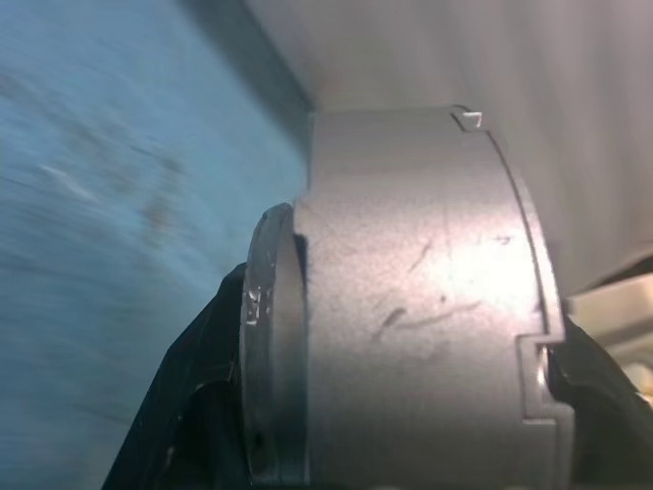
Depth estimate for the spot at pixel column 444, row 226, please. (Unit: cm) The scene depth at the spot at pixel column 444, row 226 is 7 cm.
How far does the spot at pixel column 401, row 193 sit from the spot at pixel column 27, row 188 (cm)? The distance of the spot at pixel column 27, row 188 from the spot at pixel column 401, row 193 is about 15 cm.
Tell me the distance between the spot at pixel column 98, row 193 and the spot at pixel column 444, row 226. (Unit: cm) As the crow flies, the spot at pixel column 98, row 193 to the spot at pixel column 444, row 226 is 17 cm.
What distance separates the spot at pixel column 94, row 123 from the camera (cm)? The camera's distance to the spot at pixel column 94, row 123 comes out to 20 cm.
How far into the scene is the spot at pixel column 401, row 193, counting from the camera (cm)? The spot at pixel column 401, row 193 is at a depth of 7 cm.
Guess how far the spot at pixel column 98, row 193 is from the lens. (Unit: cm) The spot at pixel column 98, row 193 has a depth from the camera of 18 cm.
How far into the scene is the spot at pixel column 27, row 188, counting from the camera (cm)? Relative to the camera, the spot at pixel column 27, row 188 sits at a depth of 15 cm.
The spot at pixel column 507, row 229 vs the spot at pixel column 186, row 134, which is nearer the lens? When the spot at pixel column 507, row 229 and the spot at pixel column 186, row 134 are compared by distance to the camera, the closer is the spot at pixel column 507, row 229.
